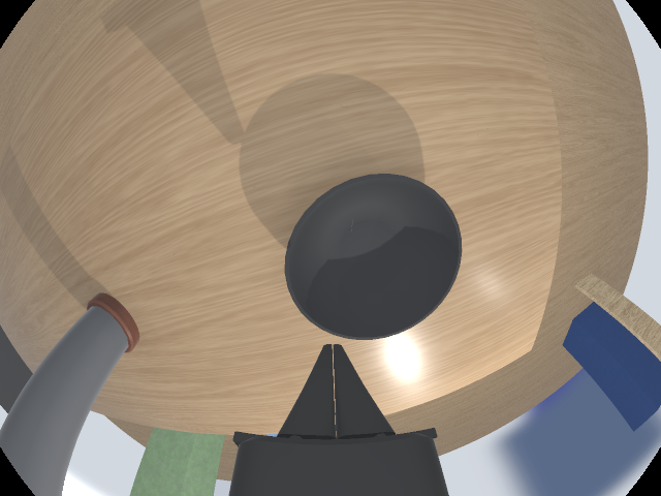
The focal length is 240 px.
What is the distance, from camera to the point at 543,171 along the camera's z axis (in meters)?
0.188

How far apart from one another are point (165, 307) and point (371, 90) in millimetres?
295

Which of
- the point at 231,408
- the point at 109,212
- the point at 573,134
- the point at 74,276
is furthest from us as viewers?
the point at 573,134

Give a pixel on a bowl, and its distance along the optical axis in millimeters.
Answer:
(373, 256), 208 millimeters

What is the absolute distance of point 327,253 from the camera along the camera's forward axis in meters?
0.203

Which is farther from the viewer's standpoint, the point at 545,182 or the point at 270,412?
the point at 270,412

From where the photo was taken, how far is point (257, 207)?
188 mm

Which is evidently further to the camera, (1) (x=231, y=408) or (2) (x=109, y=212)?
(1) (x=231, y=408)

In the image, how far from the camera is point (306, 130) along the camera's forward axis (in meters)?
0.168

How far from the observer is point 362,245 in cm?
20.3

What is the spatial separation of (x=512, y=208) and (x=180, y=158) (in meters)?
0.326

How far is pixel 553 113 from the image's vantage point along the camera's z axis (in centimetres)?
16.1

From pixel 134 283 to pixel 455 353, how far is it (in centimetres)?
41.5

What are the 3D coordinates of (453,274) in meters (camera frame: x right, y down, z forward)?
(0.100, 0.021, 0.176)

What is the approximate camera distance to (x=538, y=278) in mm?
244

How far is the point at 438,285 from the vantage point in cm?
19.1

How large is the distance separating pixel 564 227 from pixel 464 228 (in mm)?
1860

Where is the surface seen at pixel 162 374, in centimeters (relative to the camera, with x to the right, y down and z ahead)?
(-25.5, 19.2, 26.6)
